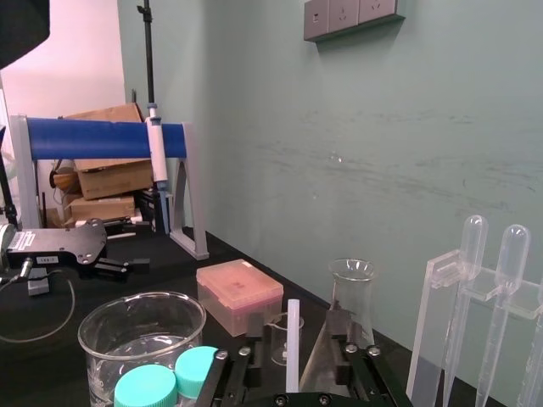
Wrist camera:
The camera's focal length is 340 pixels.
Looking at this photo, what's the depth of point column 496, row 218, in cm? 56.4 cm.
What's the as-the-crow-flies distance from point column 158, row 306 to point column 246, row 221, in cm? 93.1 cm.
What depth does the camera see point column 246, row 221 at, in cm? 123.8 cm.
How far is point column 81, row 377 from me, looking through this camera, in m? 0.358 m.
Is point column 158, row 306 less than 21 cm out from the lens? No.
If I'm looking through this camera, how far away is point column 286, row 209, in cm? 103.5 cm.
